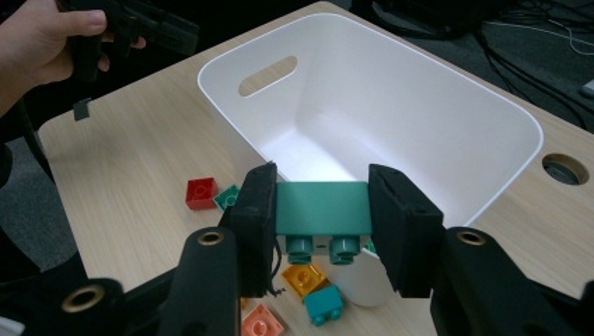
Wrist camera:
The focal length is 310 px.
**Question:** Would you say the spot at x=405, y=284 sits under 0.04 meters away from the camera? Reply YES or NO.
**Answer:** NO

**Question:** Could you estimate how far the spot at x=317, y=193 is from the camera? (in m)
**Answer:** 0.098

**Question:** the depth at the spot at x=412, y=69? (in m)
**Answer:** 0.298

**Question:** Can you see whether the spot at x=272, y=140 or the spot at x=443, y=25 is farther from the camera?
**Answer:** spot at x=443, y=25

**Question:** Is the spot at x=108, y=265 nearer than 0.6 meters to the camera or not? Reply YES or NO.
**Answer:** YES

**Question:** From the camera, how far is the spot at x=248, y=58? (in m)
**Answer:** 0.320

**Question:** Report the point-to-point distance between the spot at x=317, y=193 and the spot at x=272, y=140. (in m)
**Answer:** 0.319

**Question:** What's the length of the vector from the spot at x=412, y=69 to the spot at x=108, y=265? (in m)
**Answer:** 0.380

